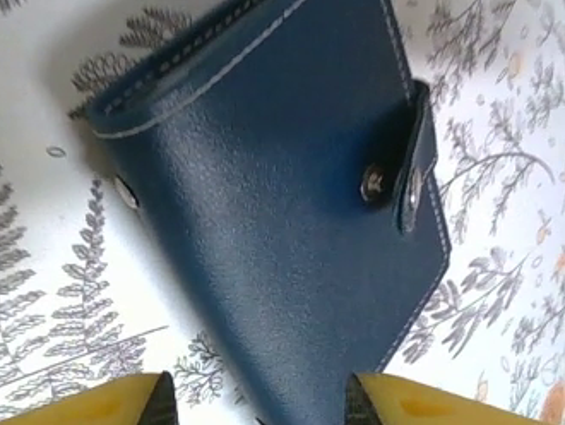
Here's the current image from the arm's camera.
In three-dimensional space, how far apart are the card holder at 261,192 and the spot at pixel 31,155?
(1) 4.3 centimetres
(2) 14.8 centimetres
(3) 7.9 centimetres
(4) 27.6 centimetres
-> 1
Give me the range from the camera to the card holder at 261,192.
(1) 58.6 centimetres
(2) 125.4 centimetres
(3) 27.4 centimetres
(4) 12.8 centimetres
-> 4
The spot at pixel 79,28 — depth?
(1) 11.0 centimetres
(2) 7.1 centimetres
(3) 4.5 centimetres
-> 1
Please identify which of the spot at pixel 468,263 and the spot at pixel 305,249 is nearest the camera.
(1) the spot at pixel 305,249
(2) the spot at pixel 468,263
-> 1
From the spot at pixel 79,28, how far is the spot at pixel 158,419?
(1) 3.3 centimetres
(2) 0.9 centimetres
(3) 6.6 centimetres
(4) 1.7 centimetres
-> 3
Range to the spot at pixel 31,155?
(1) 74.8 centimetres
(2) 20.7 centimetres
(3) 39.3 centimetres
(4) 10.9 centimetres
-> 4
